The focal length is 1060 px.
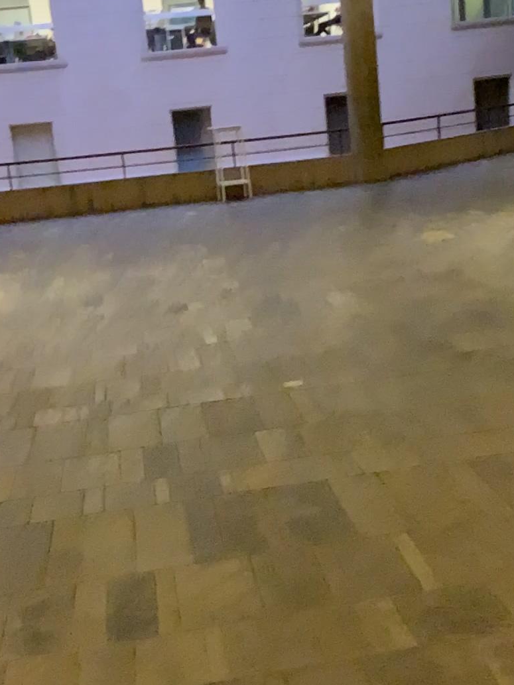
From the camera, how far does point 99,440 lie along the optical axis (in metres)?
4.91

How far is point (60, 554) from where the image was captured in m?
3.70

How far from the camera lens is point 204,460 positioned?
450 centimetres

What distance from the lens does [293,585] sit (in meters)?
3.30

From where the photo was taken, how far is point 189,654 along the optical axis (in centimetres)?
293

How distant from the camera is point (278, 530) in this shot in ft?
12.2
